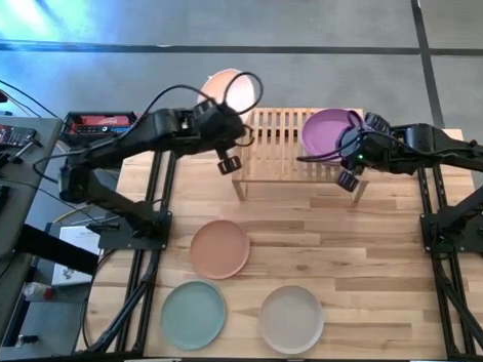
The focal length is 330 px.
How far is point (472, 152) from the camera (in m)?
0.60
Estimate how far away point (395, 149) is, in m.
0.60
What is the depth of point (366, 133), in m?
0.59
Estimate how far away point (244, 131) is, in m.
0.74
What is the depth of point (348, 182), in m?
0.73
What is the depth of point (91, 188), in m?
0.71
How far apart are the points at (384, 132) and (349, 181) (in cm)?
13.7
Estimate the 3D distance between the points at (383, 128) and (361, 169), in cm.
10.4
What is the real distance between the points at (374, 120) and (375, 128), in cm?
1.8
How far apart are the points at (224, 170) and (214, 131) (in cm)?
15.5
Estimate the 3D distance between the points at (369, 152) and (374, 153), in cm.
1.2
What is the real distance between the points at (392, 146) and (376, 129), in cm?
13.5
